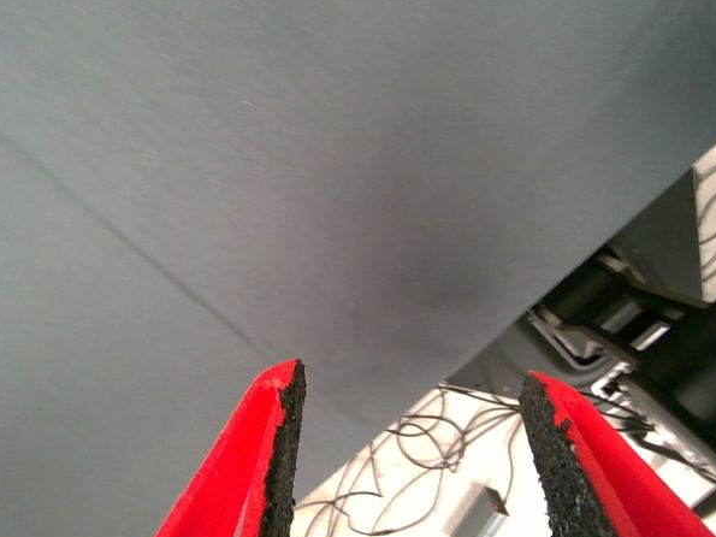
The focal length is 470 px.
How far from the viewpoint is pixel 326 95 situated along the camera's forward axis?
22.0 centimetres

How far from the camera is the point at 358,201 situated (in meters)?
0.24

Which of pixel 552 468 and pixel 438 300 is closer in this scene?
pixel 552 468

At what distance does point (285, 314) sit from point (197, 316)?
46 millimetres

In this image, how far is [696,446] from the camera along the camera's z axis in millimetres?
422

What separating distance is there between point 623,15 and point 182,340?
273 millimetres

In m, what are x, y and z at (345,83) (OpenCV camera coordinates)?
(-0.006, -0.086, 0.219)

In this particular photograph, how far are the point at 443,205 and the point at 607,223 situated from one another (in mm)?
91

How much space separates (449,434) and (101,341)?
3.748 feet

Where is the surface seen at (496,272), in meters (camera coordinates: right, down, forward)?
(0.075, 0.002, 0.251)

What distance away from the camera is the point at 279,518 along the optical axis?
67mm

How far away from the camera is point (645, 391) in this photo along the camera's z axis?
0.48 metres

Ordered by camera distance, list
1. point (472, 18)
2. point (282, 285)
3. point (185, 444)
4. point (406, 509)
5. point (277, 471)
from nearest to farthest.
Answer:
point (277, 471)
point (472, 18)
point (282, 285)
point (185, 444)
point (406, 509)

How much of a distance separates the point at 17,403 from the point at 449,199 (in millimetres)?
257

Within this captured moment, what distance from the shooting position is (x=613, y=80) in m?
0.23

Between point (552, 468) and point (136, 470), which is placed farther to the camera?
point (136, 470)

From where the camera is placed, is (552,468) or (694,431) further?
(694,431)

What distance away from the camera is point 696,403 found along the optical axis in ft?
1.47

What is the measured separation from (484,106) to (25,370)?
274mm

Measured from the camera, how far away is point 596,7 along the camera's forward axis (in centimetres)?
21.6

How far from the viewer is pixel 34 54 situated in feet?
0.68

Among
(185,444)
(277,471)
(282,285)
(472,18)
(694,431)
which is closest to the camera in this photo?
(277,471)

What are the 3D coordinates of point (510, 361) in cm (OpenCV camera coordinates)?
(30.0, 18.3, 91.0)
